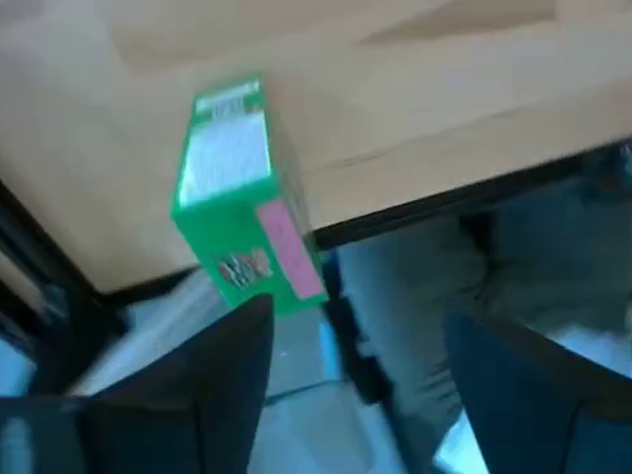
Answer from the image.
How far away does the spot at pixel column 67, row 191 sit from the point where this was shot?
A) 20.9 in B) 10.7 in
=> B
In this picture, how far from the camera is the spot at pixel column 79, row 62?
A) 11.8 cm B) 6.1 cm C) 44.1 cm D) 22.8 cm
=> D
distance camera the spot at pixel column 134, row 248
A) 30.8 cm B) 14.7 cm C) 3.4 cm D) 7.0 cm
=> A
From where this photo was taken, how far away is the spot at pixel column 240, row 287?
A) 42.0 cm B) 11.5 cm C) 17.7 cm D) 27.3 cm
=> C
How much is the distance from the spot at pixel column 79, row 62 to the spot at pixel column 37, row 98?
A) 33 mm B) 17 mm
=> A
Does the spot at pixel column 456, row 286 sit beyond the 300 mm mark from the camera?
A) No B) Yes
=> B
